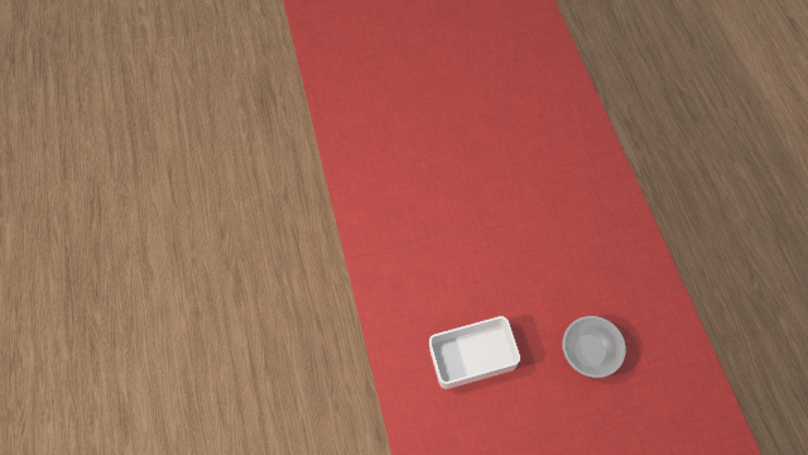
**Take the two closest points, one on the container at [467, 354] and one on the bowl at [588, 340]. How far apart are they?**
80 mm.

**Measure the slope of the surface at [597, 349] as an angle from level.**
1°.

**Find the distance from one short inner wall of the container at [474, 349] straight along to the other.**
139 mm.

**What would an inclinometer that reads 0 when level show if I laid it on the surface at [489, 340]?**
0°.

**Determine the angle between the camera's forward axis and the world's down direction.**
23°.

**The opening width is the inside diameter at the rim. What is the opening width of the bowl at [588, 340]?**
99 mm.

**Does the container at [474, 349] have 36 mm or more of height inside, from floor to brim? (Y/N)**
Y.

